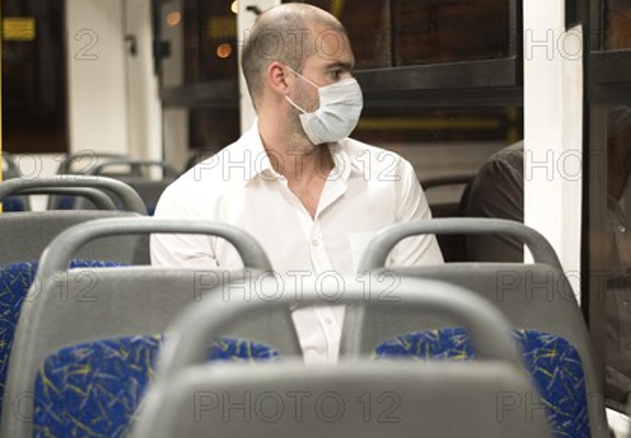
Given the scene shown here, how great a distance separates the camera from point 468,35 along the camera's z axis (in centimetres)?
360

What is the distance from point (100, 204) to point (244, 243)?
147cm

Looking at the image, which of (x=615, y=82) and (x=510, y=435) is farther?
(x=615, y=82)

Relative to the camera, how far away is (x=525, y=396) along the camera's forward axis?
1.26 metres

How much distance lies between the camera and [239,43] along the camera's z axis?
524 cm

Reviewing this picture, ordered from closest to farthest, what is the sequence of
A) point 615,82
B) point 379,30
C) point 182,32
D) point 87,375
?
point 87,375 < point 615,82 < point 379,30 < point 182,32

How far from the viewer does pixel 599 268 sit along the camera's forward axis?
298cm

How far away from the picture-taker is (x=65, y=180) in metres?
3.11

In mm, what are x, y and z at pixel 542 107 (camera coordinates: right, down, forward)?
(526, -258, 3004)

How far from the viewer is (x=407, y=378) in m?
1.24

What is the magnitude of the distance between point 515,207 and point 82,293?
156 centimetres

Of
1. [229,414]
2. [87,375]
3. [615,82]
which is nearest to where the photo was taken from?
[229,414]

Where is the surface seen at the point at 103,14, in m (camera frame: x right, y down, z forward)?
(-1.11, -1.07, 6.81)

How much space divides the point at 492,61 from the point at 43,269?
4.92ft

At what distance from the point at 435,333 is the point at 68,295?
605mm

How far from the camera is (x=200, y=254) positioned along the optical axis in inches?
110

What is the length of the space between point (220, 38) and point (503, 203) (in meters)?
2.63

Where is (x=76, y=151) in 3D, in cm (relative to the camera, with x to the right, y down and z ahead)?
(-124, -35, 677)

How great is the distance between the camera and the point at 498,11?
10.9 ft

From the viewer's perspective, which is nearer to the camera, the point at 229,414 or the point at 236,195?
the point at 229,414

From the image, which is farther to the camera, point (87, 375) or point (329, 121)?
point (329, 121)

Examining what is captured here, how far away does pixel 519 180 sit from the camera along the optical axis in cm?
331

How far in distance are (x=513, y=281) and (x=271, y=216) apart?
867mm
